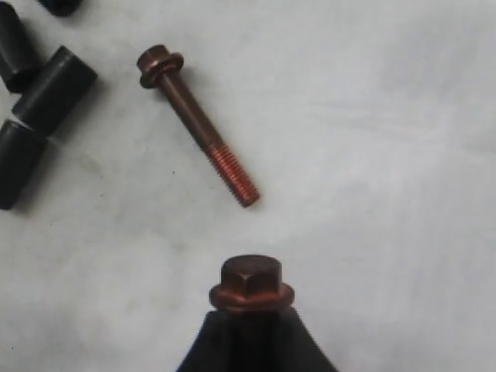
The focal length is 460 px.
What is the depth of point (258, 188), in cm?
18.4
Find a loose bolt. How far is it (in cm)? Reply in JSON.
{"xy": [199, 122], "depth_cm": 17.8}
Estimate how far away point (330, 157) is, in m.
0.182
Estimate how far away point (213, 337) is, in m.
0.096
